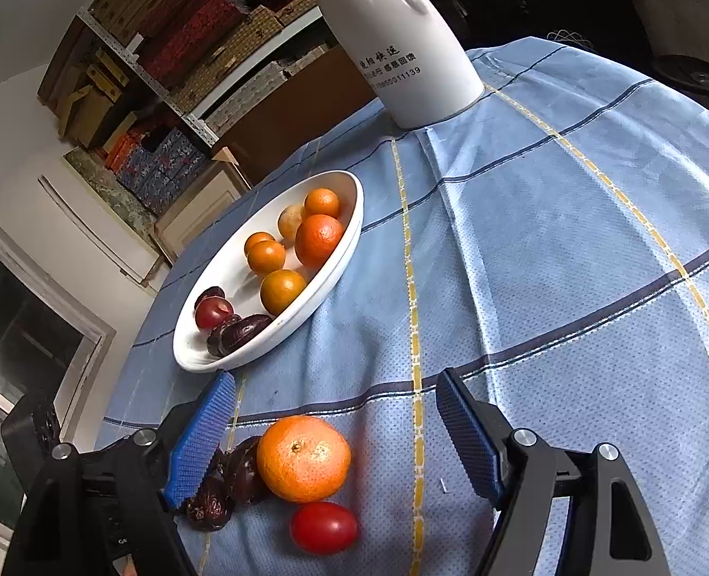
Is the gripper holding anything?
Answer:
No, its jaws are open and nothing is gripped between them.
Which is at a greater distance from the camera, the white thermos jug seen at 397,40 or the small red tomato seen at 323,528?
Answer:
white thermos jug
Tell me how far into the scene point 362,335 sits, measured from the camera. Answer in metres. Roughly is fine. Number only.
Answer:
0.21
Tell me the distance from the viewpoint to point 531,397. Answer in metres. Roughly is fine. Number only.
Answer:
0.12
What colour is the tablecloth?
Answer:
The tablecloth is mainly blue.
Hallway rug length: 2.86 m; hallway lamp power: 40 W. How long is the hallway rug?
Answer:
2.86 m
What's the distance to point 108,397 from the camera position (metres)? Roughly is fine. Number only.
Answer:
1.00
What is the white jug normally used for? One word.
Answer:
Pouring
